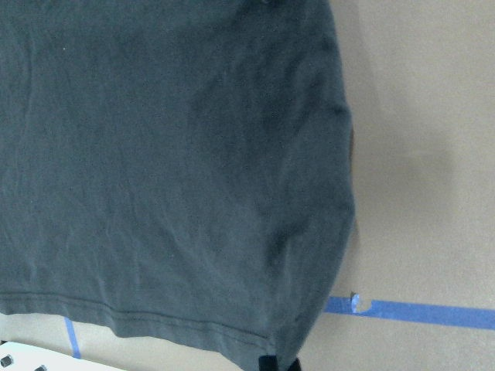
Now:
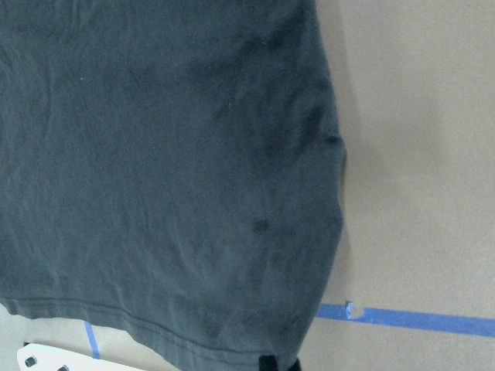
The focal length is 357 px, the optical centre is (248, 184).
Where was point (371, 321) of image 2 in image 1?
[379, 315]
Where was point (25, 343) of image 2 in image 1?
[2, 342]
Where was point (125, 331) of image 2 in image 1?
[107, 328]
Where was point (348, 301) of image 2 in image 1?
[353, 293]
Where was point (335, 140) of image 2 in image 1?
[341, 109]
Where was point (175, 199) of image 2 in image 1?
[164, 180]
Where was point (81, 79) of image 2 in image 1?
[64, 50]
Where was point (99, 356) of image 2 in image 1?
[80, 356]
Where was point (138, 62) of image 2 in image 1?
[125, 29]
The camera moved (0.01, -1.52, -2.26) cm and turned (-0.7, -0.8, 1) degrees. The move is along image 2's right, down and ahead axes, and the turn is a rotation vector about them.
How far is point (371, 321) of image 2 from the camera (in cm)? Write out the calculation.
Same point in image 1: (379, 315)
Lens distortion: small
With the camera's turn undone = (379, 315) rotated by (0.7, 0.8, -1) degrees = (386, 308)
Shift in x = 386 - 371 = 15 px
Pixels from centre = 386 - 248 = 138 px
Depth = (focal length * move right - pixels from centre * move ahead) / shift = (357 * 0.01 - 138 * (-2.26)) / 15 = (3.57 - (-311.88)) / 15 = 315.45 / 15 = 21.0 cm
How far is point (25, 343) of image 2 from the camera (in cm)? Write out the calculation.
Same point in image 1: (2, 342)
Lens distortion: small
With the camera's turn undone = (2, 342) rotated by (0.7, 0.8, -1) degrees = (13, 340)
Shift in x = 13 - 25 = -12 px
Pixels from centre = 13 - 248 = -235 px
Depth = (focal length * move right - pixels from centre * move ahead) / shift = (357 * 0.01 - (-235) * (-2.26)) / (-12) = (3.57 - 531.1) / (-12) = -527.53 / (-12) = 44.0 cm
